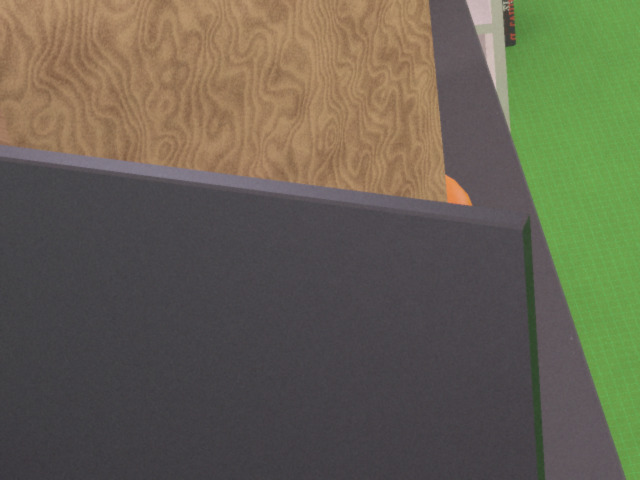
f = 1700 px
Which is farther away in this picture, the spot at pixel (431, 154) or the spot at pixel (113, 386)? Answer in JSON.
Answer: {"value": "spot at pixel (431, 154)"}
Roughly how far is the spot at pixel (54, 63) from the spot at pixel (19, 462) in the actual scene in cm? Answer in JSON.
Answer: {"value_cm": 17.1}
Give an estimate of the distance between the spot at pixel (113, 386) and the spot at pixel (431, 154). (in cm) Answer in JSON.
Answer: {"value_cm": 43.6}
